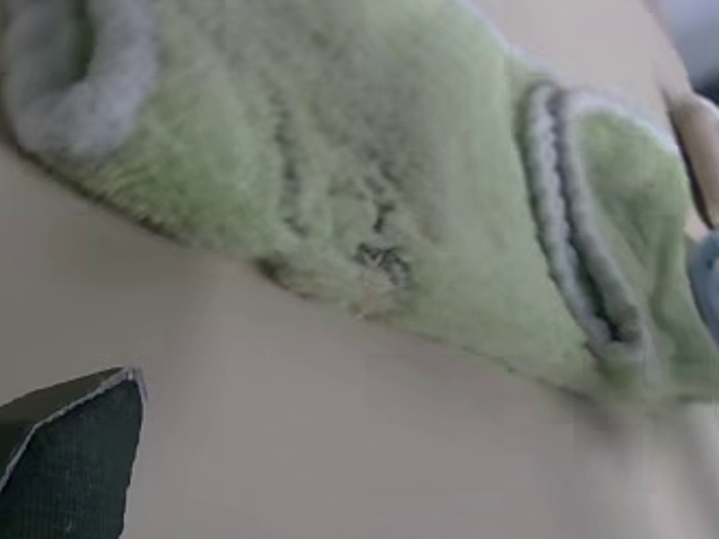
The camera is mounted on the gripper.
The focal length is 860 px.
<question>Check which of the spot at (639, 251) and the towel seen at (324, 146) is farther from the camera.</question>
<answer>The spot at (639, 251)</answer>
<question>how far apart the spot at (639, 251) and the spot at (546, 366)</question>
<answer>4.2 in</answer>
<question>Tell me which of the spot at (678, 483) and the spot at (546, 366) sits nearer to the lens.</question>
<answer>The spot at (546, 366)</answer>
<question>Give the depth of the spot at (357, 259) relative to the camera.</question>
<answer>6.9 in</answer>
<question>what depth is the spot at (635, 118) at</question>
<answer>13.3 in</answer>
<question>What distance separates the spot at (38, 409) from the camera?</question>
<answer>3.1 in</answer>
